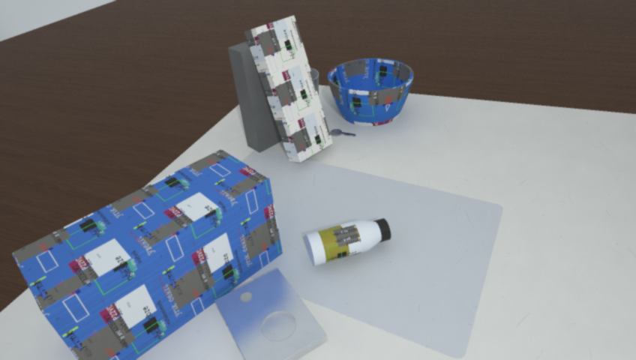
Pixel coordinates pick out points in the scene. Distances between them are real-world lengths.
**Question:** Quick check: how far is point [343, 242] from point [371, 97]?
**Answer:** Roughly 34.2 cm

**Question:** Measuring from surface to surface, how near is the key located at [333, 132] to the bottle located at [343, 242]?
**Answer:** Roughly 27.0 cm

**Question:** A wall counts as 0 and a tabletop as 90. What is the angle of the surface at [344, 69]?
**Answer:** Roughly 9 degrees

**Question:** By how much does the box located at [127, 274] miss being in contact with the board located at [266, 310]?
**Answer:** Roughly 0.6 cm

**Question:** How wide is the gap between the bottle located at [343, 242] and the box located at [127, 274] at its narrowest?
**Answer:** Roughly 3.3 cm

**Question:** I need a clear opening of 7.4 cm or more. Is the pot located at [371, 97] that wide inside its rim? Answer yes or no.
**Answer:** Yes

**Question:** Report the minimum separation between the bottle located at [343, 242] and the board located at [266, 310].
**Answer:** Roughly 4.0 cm

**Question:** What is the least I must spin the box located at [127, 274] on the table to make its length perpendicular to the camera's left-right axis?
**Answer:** Roughly 49 degrees

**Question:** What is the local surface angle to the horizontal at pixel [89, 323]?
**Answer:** Roughly 90 degrees

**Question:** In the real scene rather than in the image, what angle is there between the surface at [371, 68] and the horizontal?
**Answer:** Roughly 78 degrees

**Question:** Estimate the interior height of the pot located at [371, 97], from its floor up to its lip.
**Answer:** Roughly 7.6 cm

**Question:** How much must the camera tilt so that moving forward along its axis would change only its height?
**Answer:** Roughly 54 degrees

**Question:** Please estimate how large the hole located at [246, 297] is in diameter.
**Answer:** Roughly 1.4 cm

